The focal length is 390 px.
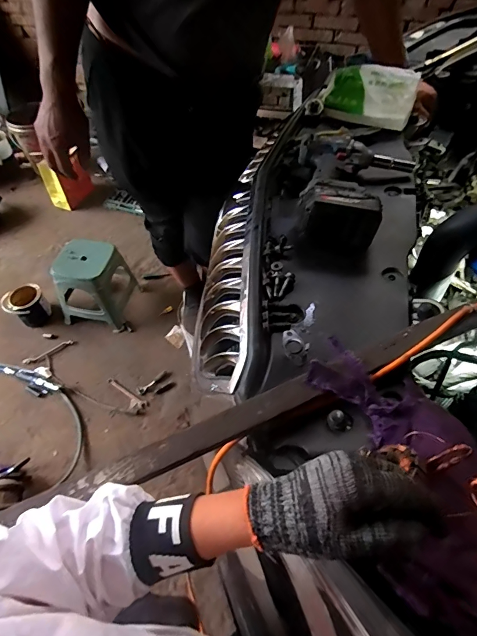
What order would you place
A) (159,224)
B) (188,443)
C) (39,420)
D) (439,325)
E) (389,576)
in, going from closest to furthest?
(389,576) → (188,443) → (439,325) → (159,224) → (39,420)

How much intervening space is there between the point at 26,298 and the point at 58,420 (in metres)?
0.618

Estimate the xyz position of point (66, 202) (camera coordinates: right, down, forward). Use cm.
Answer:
(-107.9, -72.8, 245.1)

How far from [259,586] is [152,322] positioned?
1.487 m

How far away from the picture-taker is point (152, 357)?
1.831 m

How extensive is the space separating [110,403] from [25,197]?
5.282ft

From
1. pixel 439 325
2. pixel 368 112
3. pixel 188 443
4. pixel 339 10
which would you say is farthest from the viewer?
pixel 339 10

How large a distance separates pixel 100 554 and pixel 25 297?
5.800ft

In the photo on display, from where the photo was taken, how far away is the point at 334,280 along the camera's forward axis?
1.951 ft

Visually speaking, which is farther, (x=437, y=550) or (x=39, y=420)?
(x=39, y=420)

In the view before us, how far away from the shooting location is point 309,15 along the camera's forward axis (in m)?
2.063

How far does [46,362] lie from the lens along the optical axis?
1.791 metres

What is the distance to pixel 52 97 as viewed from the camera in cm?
71.2

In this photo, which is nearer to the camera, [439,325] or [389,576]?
[389,576]

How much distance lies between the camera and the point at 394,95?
0.785m

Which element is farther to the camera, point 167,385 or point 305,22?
point 305,22

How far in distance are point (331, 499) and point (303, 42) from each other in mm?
2468

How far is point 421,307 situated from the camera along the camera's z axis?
54.0cm

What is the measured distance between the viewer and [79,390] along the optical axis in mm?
1678

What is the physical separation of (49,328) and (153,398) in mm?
645

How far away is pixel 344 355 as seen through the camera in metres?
0.485

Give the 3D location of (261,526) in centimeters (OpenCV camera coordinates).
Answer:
(1.8, 16.5, 30.8)

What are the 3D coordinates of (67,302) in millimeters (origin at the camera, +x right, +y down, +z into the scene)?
(-803, -75, 1832)
